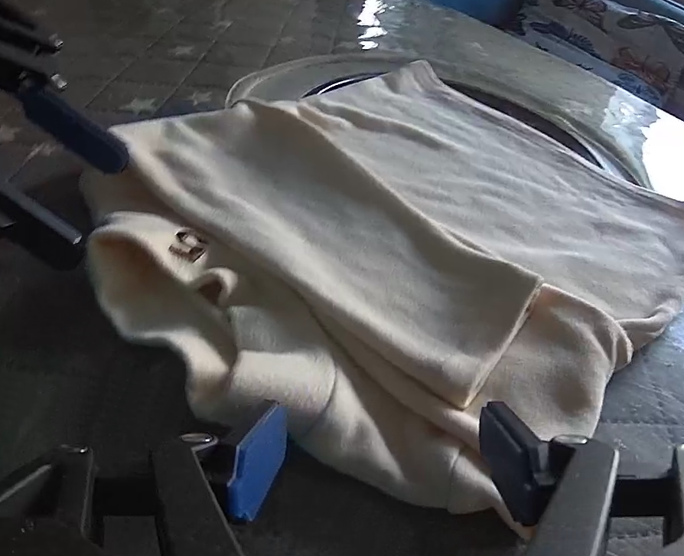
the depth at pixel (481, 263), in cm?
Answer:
24.0 centimetres
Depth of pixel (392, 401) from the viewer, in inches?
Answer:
7.6 inches
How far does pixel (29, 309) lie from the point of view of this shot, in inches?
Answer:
8.3 inches
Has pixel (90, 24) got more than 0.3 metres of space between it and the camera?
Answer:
Yes
